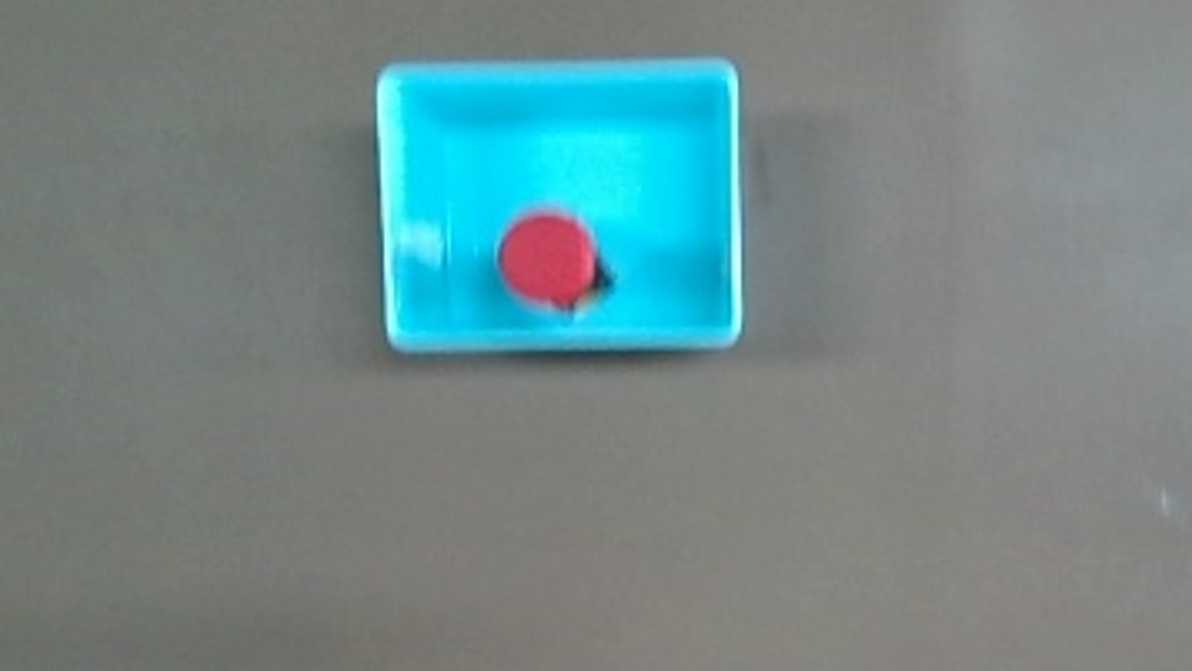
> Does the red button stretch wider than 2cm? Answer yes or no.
yes
